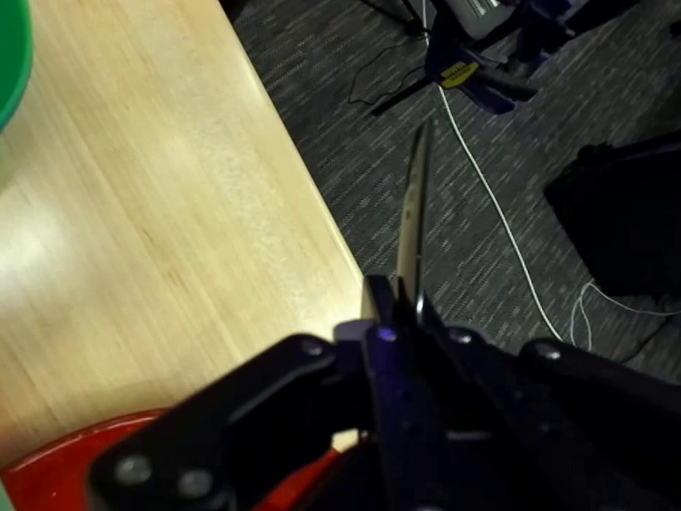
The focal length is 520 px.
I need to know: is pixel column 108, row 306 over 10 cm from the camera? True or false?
true
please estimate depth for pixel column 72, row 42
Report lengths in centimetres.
The camera is 23.9 cm from pixel column 72, row 42.
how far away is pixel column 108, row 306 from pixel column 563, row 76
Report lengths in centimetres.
Roughly 225.6 cm.
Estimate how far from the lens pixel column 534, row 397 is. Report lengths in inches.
The depth is 3.9 in.
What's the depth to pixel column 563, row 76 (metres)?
Maybe 2.129 m.
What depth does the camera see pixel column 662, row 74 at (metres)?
That's 2.493 m.
